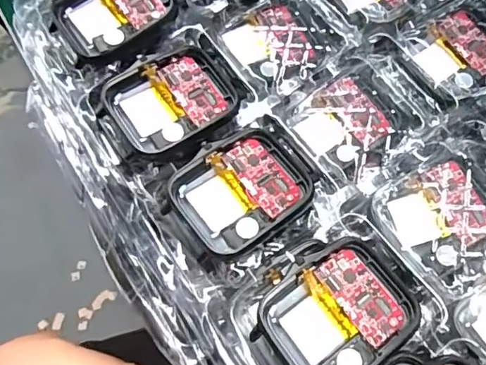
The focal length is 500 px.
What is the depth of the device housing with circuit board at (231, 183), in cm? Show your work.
Edges: (189, 228), (295, 149)
Physical size ~ 4.6 cm
Size in the image = sqrt((295 - 189)**2 + (228 - 149)**2) = 132 px
Depth = focal length * physical size / size in the image = 500 * 4.6 / 132 = 17.4 cm
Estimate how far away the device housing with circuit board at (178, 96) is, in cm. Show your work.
Edges: (121, 134), (232, 71)
Physical size ~ 4.8 cm
Size in the image = sqrt((232 - 121)**2 + (134 - 71)**2) = 128 px
Depth = focal length * physical size / size in the image = 500 * 4.8 / 128 = 18.8 cm
